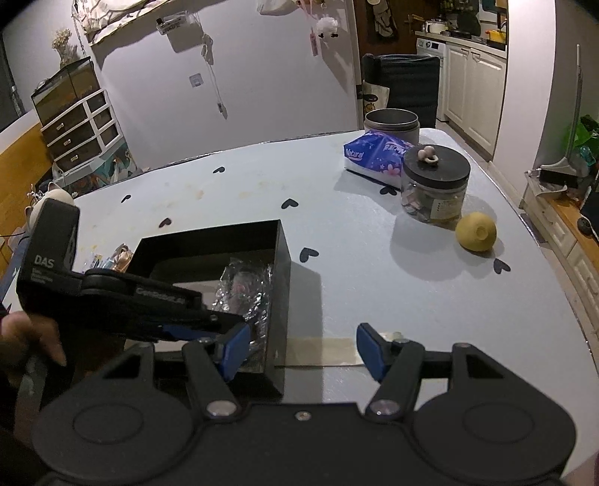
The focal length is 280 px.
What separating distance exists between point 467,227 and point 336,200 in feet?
0.66

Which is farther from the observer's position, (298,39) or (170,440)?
(298,39)

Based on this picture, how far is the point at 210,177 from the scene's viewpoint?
547 millimetres

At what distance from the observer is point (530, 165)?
46.15 inches

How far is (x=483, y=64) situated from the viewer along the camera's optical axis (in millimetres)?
1290

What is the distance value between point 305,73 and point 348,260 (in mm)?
994

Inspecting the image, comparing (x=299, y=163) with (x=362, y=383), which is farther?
(x=299, y=163)

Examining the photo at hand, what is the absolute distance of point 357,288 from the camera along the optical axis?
31.5 cm

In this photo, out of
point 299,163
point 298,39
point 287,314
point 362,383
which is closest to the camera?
point 362,383

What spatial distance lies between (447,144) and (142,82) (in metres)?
1.26

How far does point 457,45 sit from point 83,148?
2.63 meters

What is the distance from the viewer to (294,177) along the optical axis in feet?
1.61

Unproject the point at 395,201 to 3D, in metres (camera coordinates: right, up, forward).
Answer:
(0.138, 0.089, 0.406)

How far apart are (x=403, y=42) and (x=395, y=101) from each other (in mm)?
2123

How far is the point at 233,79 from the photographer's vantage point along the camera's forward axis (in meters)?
0.97

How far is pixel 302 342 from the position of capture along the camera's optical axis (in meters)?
0.28

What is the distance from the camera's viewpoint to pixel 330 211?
1.354 ft

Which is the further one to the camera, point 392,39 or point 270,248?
point 392,39

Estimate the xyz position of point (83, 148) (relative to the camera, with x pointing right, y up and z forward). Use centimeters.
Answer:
(-100.5, 50.5, 88.6)

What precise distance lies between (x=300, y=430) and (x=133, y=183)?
30.30 inches

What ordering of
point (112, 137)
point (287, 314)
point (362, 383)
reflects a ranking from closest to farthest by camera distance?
point (362, 383) → point (287, 314) → point (112, 137)

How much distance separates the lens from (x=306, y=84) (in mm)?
1008

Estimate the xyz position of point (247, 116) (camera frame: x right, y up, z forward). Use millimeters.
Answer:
(-257, 637, 1105)
